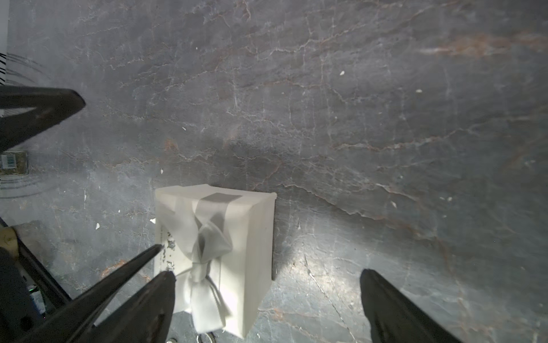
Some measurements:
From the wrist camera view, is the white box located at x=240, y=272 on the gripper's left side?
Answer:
yes
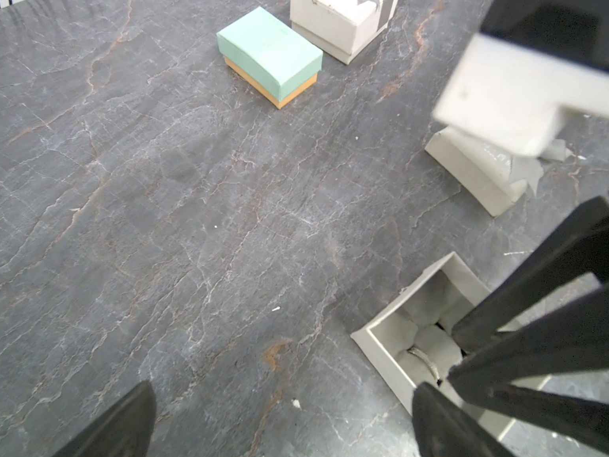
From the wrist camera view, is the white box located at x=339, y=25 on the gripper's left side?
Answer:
no
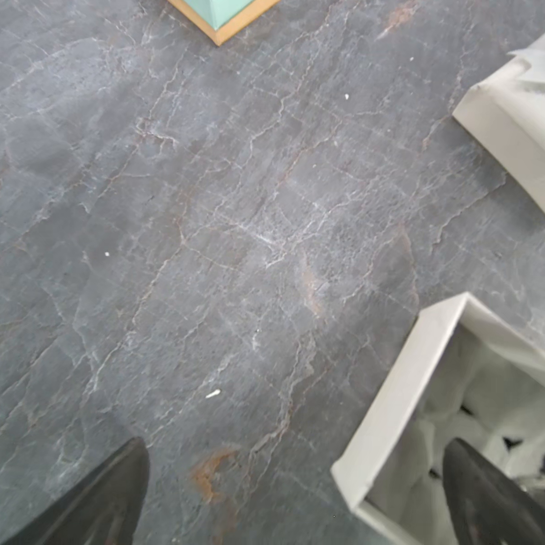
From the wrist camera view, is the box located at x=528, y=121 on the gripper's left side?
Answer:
no
